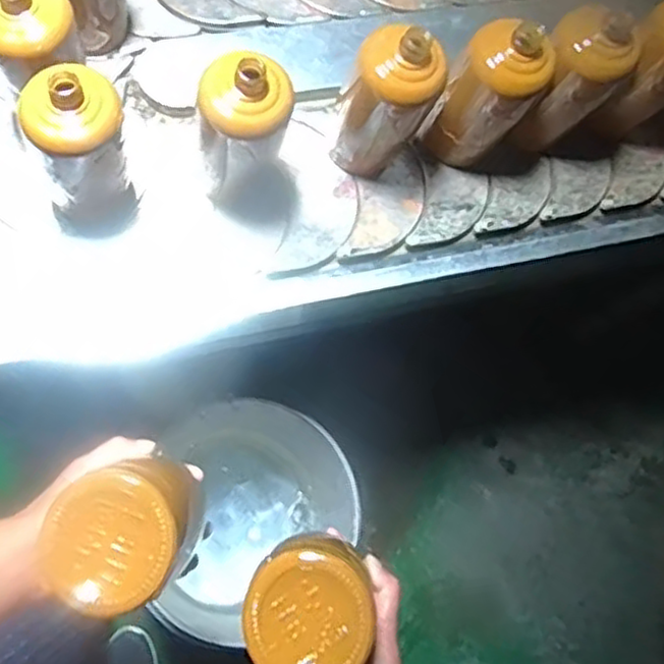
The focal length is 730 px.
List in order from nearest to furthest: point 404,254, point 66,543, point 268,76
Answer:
point 66,543 → point 268,76 → point 404,254

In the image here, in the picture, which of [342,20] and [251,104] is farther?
[342,20]

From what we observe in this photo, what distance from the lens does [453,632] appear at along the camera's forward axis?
51.02 inches

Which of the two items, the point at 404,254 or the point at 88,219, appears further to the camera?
the point at 404,254

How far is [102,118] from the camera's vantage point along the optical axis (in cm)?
54.2

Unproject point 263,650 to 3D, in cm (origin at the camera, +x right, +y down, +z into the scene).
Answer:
(-4.0, 17.8, 43.3)

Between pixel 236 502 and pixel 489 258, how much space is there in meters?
0.69

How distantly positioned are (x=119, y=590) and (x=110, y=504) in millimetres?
45

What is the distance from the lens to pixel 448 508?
1365 millimetres

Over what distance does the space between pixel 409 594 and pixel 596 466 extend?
43.0cm

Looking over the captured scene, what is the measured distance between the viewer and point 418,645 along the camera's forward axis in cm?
128.7

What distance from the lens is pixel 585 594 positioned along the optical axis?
1.37 m

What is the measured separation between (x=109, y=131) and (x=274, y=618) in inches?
14.54

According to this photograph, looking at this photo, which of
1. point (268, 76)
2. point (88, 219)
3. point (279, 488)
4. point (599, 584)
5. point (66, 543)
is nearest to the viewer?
point (66, 543)

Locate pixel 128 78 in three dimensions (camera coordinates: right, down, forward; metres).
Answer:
(-0.215, -0.268, 0.730)

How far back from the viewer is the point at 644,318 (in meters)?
1.34

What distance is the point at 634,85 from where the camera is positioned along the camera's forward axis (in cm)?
74.4

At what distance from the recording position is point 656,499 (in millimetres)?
1431

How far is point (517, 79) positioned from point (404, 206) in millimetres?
170

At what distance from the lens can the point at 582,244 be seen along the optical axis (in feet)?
2.52

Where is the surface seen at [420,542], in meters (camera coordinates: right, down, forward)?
(0.150, 0.362, 1.341)

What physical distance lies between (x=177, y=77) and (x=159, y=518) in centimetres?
50.3

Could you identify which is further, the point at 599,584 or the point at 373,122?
the point at 599,584
